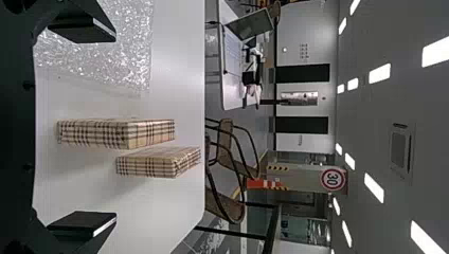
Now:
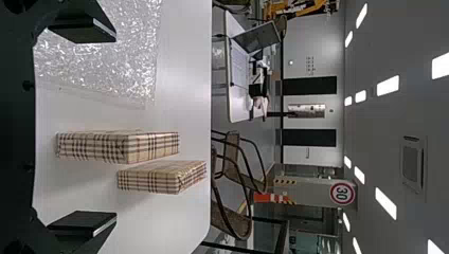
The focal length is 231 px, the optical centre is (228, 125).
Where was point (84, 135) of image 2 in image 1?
[85, 123]
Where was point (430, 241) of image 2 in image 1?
[413, 222]
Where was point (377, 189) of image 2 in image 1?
[366, 175]
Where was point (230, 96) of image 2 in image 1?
[223, 84]
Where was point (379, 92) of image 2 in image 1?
[371, 80]
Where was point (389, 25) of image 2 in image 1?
[382, 12]
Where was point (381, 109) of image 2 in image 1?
[373, 97]
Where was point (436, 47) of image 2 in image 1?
[429, 34]
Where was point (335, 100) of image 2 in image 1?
[327, 87]
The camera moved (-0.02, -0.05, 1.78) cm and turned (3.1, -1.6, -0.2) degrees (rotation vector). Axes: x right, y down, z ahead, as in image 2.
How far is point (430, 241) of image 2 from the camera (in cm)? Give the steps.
In image 1: (413, 222)
Lens distortion: small
Without the rotation = (413, 222) rotated by (-3.1, 1.6, 0.2) degrees = (428, 240)
Disparity in x = 428 - 430 = -2 px, too small to triangulate
Estimated depth ≈ 306.7 cm
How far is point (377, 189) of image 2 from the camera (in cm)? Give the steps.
In image 1: (366, 175)
Lens distortion: small
Without the rotation = (366, 175) rotated by (-3.1, 1.6, 0.2) degrees = (377, 190)
Disparity in y = 190 - 189 = 1 px, too small to triangulate
Estimated depth ≈ 505.4 cm
